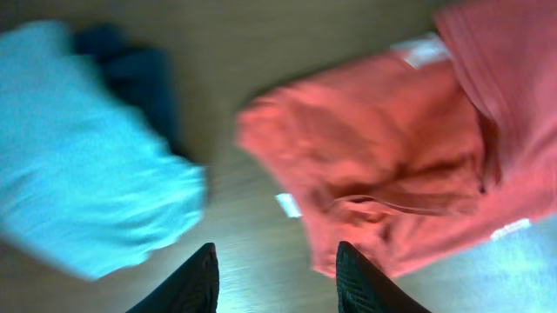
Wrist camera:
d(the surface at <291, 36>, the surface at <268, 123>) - 0.098 meters.
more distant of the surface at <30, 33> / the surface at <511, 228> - The surface at <511, 228>.
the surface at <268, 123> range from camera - 0.322 meters.
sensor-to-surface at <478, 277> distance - 0.336 meters.
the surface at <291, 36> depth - 0.306 meters.
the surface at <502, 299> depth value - 0.338 meters.
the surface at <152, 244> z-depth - 0.329 meters.
